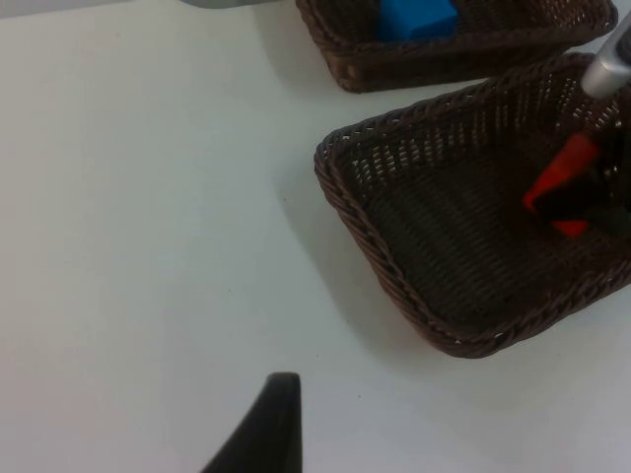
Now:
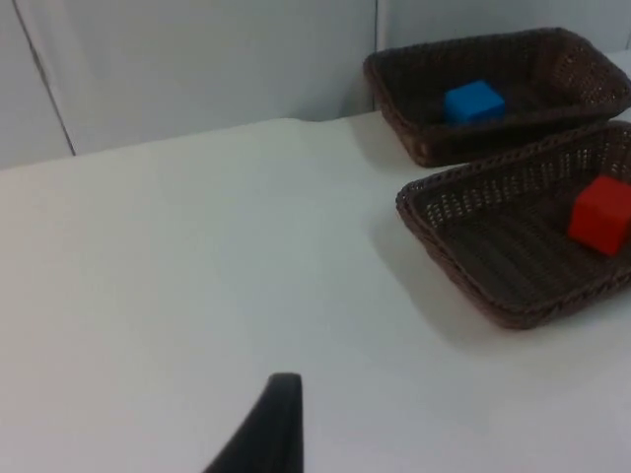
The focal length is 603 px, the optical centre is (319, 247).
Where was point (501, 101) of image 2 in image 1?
[453, 12]
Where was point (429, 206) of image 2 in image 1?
[356, 162]
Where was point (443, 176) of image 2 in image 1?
[376, 123]
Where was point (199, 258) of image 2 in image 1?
[40, 218]
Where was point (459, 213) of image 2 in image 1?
[392, 168]
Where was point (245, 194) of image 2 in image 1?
[107, 117]
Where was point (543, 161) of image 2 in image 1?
[500, 103]
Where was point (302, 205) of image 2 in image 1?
[187, 139]
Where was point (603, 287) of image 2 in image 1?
[567, 302]
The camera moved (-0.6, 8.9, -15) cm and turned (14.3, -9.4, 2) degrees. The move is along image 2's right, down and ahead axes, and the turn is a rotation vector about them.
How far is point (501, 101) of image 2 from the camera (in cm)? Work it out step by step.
Match in image 1: (453, 12)
Lens distortion: small
Without the rotation = (453, 12) rotated by (-14.3, 9.4, -2) degrees = (544, 160)
Shift in y = 160 - 101 = 59 px
Pixels from centre = 160 - 247 = -87 px
Depth = (focal length * move down - pixels from centre * move ahead) / shift = (603 * 8.9 - (-87) * (-15)) / 59 = (5366.7 - 1305) / 59 = 4061.7 / 59 = 68.8 cm
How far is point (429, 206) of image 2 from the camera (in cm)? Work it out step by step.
Match in image 1: (356, 162)
Lens distortion: small
Without the rotation = (356, 162) rotated by (-14.3, 9.4, -2) degrees = (457, 310)
Shift in y = 310 - 206 = 104 px
Pixels from centre = 310 - 247 = 63 px
Depth = (focal length * move down - pixels from centre * move ahead) / shift = (603 * 8.9 - 63 * (-15)) / 104 = (5366.7 - (-945)) / 104 = 6311.7 / 104 = 60.7 cm
